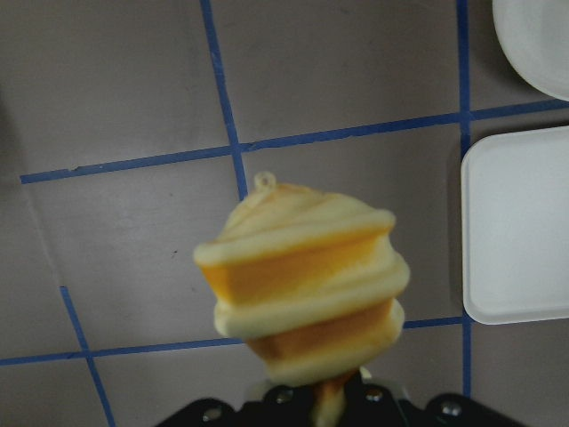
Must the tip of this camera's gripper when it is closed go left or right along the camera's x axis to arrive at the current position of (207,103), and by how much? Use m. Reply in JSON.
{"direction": "left", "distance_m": 0.096}

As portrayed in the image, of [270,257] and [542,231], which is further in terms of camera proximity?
[542,231]

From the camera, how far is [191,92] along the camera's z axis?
42.3cm

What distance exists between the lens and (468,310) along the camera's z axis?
48.1 cm

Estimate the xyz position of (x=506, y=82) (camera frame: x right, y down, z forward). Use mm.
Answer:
(213, -126, 403)

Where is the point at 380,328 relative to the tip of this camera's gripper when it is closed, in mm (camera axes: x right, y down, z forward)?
(13, -29, -51)

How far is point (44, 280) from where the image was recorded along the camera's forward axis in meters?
0.508

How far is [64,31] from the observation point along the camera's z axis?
0.410 m

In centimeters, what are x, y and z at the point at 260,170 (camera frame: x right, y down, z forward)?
(-3.2, -4.4, 44.7)

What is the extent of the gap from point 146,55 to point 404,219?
321mm

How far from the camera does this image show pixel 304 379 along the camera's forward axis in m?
0.108

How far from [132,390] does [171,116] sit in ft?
1.240

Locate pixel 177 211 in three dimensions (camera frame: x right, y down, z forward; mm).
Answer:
(-128, 1, 468)

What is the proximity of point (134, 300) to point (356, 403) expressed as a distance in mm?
453

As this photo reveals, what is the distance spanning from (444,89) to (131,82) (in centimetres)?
31.8

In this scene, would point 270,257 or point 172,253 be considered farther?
point 172,253

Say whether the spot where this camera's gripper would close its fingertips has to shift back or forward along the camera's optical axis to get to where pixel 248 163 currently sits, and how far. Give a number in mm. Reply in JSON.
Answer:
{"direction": "forward", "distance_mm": 285}

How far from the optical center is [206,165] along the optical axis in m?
0.448

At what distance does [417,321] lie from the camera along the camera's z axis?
0.498 metres

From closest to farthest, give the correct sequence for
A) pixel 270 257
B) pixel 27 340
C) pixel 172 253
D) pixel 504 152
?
pixel 270 257 → pixel 504 152 → pixel 172 253 → pixel 27 340

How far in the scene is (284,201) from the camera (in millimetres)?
111

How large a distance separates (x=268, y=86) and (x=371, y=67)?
104 mm

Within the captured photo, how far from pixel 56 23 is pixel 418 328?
0.520 m

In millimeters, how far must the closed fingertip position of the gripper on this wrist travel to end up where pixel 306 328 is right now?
61

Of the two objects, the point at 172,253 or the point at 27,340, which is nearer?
the point at 172,253

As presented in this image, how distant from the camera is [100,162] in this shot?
453 millimetres

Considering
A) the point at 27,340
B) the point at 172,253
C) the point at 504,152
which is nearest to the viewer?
the point at 504,152
